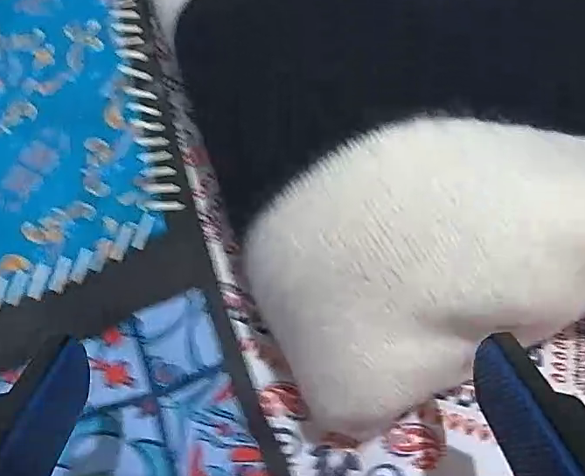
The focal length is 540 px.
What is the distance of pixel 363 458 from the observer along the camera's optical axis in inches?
5.61

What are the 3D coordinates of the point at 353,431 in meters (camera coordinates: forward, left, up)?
(0.144, -0.017, -0.055)

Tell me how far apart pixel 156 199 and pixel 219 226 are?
1.23 inches

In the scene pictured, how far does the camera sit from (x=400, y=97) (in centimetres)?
15.2

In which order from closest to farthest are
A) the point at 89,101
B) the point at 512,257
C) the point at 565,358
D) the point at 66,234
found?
the point at 512,257, the point at 565,358, the point at 66,234, the point at 89,101

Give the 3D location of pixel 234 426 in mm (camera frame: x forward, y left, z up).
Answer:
(154, 17, -57)

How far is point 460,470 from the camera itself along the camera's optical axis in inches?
5.44

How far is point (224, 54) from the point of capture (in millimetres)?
171

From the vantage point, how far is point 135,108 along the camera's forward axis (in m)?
0.234

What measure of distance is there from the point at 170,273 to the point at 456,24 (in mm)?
138

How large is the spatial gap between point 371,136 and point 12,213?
0.524 feet

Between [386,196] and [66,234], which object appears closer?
[386,196]

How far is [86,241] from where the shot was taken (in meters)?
0.205

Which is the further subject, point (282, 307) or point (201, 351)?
point (201, 351)

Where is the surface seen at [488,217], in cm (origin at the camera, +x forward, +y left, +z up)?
(13.4, -5.1, 0.5)

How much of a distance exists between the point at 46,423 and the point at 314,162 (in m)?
0.095

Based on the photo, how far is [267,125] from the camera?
0.512ft

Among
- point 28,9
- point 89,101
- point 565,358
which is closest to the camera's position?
point 565,358

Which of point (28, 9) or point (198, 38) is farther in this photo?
point (28, 9)

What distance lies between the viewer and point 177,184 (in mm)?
213

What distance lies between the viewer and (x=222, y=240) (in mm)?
194

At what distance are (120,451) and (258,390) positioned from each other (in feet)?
0.158
